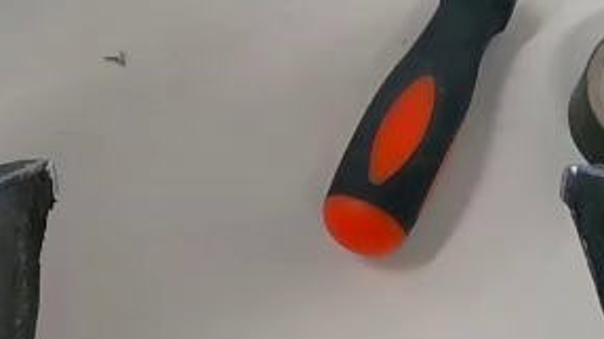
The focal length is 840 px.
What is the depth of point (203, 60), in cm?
25.3
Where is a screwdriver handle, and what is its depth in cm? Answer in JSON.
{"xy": [400, 146], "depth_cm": 21.0}
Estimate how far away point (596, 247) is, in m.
0.096
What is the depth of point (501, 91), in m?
0.240
